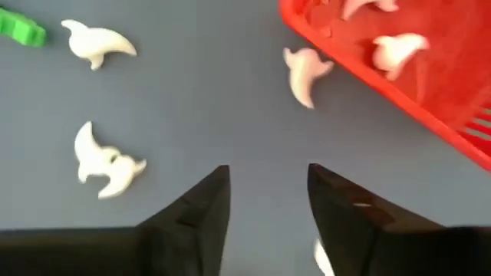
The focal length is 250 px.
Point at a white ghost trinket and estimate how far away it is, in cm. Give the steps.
Pixel: (103, 161)
Opposite edges: (74, 146), (129, 184)
Apparent size = √((129 − 74)² + (184 − 146)²) = 67 px
True size ≈ 4.0 cm
Distance from the camera = focal length × true size ÷ apparent size = 250 × 4.0 ÷ 67 = 14.9 cm
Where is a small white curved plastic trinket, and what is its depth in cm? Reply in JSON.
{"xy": [94, 41], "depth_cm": 13.2}
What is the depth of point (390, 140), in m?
0.163
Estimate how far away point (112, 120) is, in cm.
15.4
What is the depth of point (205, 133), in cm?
15.8
